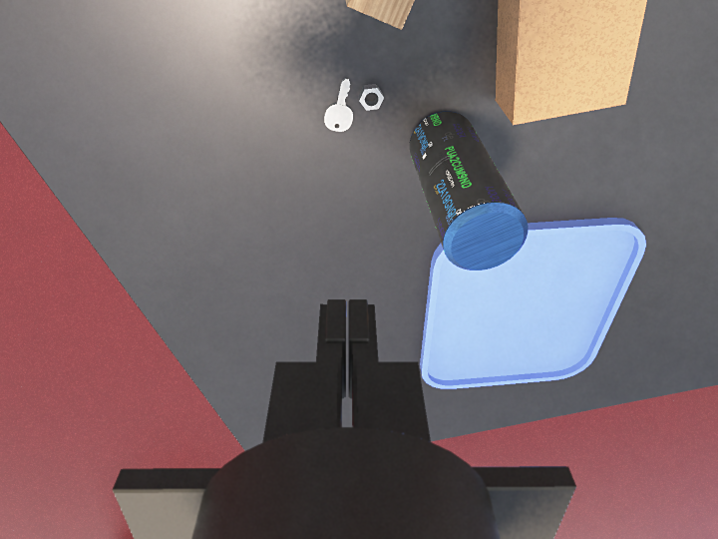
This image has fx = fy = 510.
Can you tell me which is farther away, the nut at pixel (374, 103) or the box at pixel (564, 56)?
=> The nut
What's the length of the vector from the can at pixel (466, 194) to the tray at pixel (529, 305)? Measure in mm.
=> Around 281mm
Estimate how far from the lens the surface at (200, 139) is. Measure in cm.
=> Around 39.1cm
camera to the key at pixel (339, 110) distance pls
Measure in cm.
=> Around 38.2cm
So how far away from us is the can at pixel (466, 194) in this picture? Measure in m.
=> Around 0.307m
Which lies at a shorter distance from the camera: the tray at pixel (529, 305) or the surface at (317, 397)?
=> The surface at (317, 397)
